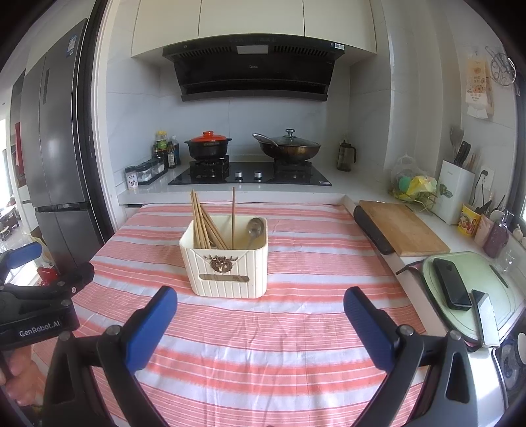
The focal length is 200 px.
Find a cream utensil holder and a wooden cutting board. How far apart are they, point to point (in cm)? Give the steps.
Cream utensil holder: at (223, 273), depth ≈ 36.6 cm
Wooden cutting board: at (406, 232), depth ≈ 48.2 cm
Gap across the image ≈ 50.4 cm
Depth gap = 48.2 − 36.6 = 11.6 cm
Distance = √(gap across the image² + depth gap²) = √(50.4² + 11.6²) = 51.7 cm
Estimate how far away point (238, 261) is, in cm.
34.9
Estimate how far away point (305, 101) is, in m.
1.09
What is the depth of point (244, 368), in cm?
26.8
